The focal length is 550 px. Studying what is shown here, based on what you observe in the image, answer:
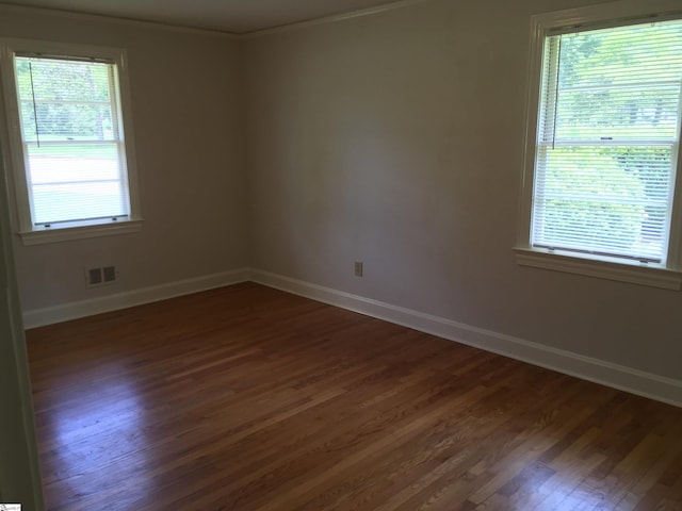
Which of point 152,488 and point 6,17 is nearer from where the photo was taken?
point 152,488

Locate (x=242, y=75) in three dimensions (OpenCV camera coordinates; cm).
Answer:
(-97, -177, 544)

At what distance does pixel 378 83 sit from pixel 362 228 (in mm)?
1163

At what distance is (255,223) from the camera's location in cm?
569

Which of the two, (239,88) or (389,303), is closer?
(389,303)

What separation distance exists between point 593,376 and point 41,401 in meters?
3.28

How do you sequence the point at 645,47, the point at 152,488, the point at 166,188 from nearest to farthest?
the point at 152,488, the point at 645,47, the point at 166,188

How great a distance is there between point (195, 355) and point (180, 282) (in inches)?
63.4

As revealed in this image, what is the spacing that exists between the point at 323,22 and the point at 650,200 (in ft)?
9.45

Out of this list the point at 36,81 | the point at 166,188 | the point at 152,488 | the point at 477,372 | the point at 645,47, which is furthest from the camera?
the point at 166,188

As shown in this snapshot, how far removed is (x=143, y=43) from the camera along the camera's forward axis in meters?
4.73

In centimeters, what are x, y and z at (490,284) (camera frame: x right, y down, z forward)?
(104, 20, 385)

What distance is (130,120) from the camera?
4734mm

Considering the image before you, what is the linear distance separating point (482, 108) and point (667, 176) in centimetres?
121

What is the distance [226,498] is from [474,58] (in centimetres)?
301

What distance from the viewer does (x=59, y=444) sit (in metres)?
2.74

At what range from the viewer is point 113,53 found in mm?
4559

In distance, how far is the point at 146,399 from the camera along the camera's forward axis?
10.5ft

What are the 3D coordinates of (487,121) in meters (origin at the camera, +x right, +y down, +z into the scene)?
(0.97, -0.88, 3.67)

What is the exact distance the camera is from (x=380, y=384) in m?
3.39

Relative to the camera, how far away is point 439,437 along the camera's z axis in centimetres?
280

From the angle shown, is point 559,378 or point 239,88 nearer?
point 559,378

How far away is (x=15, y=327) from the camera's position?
16.7 inches
